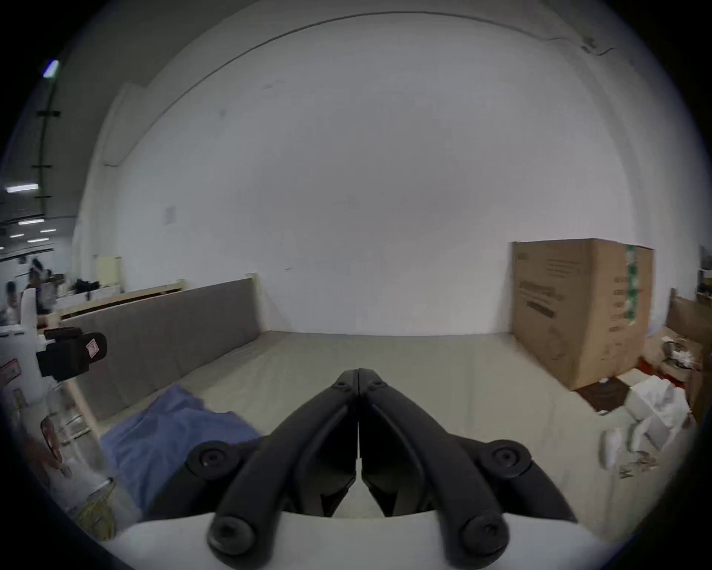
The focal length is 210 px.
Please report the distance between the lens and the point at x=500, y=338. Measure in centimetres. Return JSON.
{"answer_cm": 90.3}
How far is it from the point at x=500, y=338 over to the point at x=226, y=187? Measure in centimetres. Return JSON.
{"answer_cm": 196.1}
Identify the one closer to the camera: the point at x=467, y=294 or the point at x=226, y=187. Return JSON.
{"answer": "point at x=467, y=294"}
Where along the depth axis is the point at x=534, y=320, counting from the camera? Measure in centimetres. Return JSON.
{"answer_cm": 70.2}
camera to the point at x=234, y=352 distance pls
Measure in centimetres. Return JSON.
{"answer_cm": 94.4}
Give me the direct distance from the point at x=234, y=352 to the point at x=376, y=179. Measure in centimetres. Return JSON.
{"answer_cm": 117.4}
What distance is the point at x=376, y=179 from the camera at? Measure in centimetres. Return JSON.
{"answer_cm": 102.7}
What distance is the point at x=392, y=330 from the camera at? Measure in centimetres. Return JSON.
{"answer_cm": 112.3}
